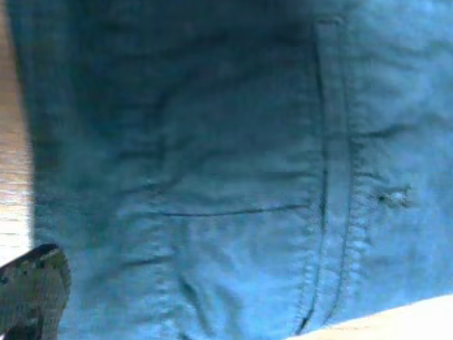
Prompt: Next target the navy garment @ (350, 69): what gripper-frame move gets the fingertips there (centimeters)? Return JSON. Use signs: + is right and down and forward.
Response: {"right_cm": 4.1, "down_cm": -0.2, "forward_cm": 12.5}

